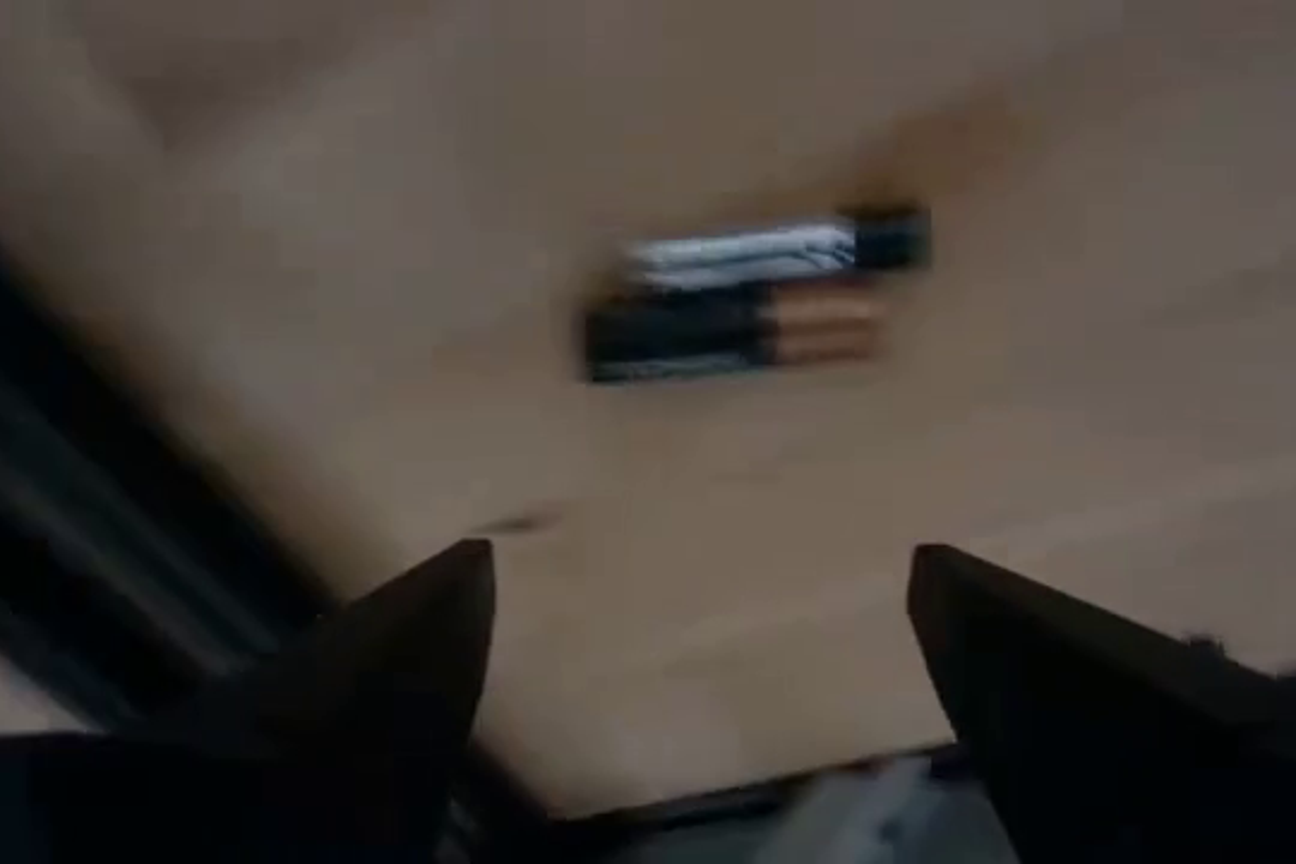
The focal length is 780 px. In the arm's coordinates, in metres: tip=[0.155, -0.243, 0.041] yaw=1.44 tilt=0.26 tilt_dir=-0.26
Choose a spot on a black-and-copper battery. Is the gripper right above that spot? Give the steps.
Black-and-copper battery: at (745, 327)
Where the gripper would land: (692, 399)
Error right in the picture ≈ 0.008 m
Error up in the picture ≈ 0.019 m
Picture right, in the arm's axes = (cos(yaw), sin(yaw)) = (cos(1.44), sin(1.44)) = (0.130, 0.991)
Picture up, in the arm's axes = (-sin(yaw), cos(yaw)) = (-0.991, 0.130)
Move = error right * picture right + error up * picture up = 0.008 * (0.130, 0.991) + 0.019 * (-0.991, 0.130) = (-0.018, 0.010) m
Goal = tip + move = (0.155, -0.243) + (-0.018, 0.010) = (0.137, -0.233) m
Distance to move = sqrt((-0.018)^2 + 0.010^2) = 0.021 m
Lined up (within 0.02 m)? 0.021 >= 0.02, so no
